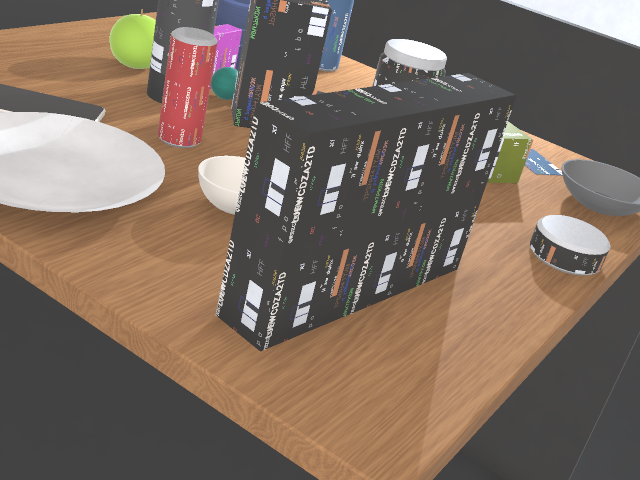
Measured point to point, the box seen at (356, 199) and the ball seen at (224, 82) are 52.5 cm apart.
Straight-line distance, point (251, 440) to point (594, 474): 74.9 cm.
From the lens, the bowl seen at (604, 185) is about 120.3 cm away.
